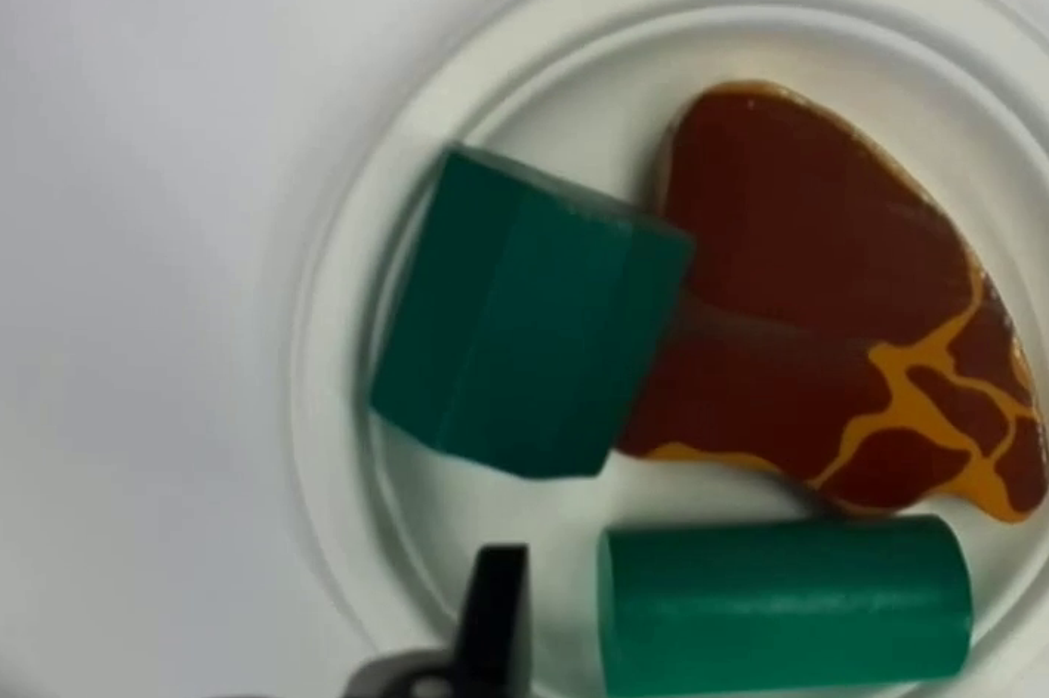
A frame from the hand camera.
gripper aperture needed for the round block @ [786, 607]? Tell me briefly.

Somewhere near 1.2 inches.

How do the steak and the faceted block @ [534, 318] compare, which is closer to the camera? Tell me briefly.

The faceted block is closer to the camera.

Let me know the length of the round block @ [786, 607]. Tell me briefly.

It measures roughly 2.6 inches.

Find the depth of the round block @ [786, 607]. Tell me briefly.

7.4 inches from the camera.

Find the distance between the plate and the camera. Tell me briefly.

7.0 inches, roughly.

